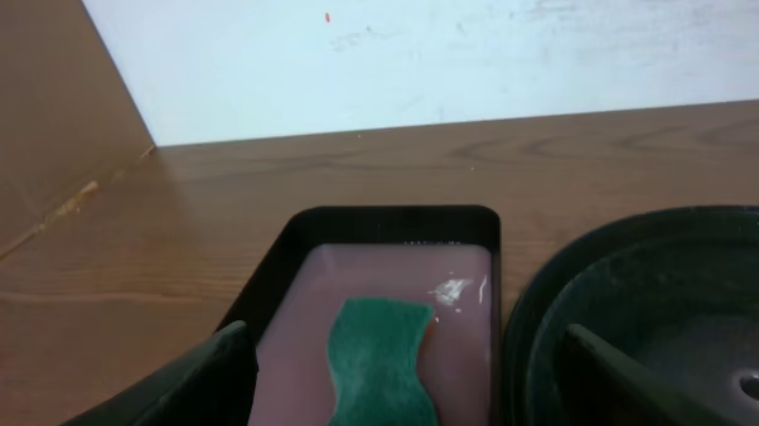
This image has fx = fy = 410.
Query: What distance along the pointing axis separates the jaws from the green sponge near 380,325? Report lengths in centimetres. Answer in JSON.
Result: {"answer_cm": 13.5}
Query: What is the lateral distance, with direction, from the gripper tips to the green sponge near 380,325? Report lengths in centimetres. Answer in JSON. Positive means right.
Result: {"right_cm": -1.7}
